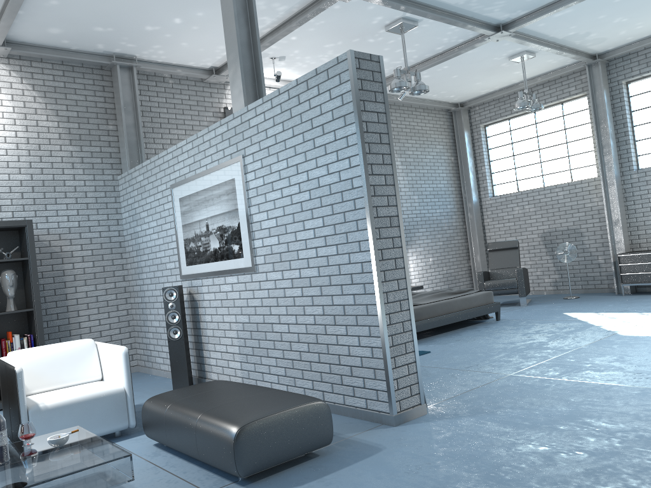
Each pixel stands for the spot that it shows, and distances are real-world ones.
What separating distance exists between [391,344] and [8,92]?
217 inches

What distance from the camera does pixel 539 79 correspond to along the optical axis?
10223 millimetres

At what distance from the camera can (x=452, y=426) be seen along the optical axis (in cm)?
353

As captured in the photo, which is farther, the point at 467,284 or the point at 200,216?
the point at 467,284

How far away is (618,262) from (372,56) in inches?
275

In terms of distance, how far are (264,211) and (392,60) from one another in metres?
4.79

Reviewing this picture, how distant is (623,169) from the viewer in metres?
9.41

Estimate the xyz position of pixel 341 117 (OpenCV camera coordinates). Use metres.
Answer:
(0.11, -0.86, 3.86)

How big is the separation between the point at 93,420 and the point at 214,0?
14.2ft

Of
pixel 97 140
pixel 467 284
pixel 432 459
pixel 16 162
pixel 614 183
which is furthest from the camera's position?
pixel 467 284

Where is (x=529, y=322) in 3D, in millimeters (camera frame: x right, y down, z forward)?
(2687, 1035, 7435)

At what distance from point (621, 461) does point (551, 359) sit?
246cm

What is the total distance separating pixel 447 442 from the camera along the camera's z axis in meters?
3.26

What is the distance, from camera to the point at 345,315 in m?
3.98

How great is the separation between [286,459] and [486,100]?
31.4 feet

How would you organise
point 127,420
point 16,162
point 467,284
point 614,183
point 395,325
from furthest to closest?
point 467,284
point 614,183
point 16,162
point 127,420
point 395,325

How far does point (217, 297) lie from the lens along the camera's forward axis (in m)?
5.41

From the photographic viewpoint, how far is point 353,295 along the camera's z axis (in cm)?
389

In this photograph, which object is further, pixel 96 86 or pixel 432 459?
pixel 96 86

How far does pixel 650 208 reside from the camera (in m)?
9.14

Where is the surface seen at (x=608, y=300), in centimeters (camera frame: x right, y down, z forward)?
(435, 88, 868)

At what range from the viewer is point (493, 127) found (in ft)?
37.7

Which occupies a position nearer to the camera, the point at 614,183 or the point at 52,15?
the point at 52,15
